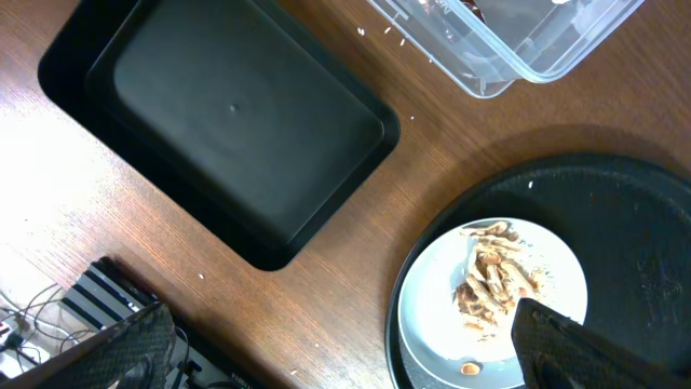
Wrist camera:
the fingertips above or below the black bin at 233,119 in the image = Below
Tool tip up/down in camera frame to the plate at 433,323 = Down
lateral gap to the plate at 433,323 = Right by 9.0 centimeters
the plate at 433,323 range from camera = 36.6 centimeters
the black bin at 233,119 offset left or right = Left by 10.9 centimeters
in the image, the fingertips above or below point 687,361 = Above
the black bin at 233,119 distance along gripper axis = 26.2 centimeters
